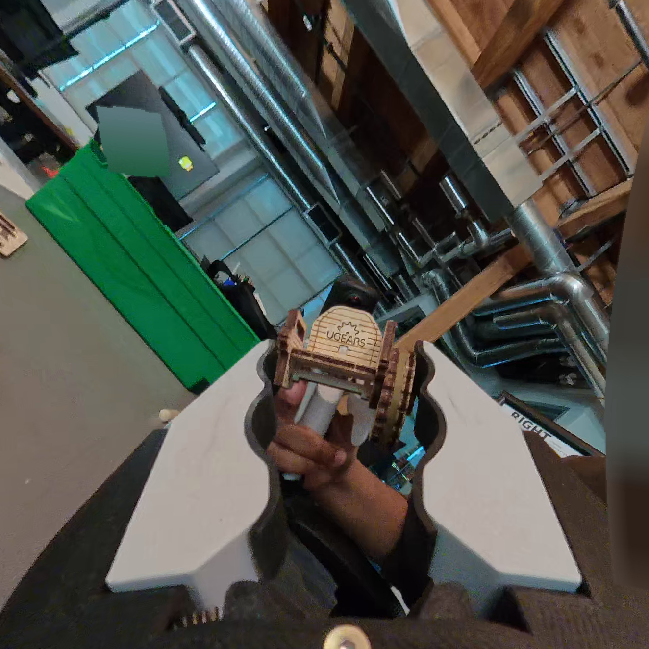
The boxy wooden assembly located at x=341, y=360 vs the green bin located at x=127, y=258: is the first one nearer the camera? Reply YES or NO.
YES
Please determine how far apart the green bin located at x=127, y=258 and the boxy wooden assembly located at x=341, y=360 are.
approx. 1.4 ft
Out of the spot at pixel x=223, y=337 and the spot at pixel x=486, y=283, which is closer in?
the spot at pixel x=223, y=337
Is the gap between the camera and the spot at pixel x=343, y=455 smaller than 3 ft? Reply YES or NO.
YES
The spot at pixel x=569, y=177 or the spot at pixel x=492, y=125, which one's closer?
the spot at pixel x=492, y=125
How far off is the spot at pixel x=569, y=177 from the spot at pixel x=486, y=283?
approx. 3.3 ft
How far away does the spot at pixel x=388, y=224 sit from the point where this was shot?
approx. 15.6 ft
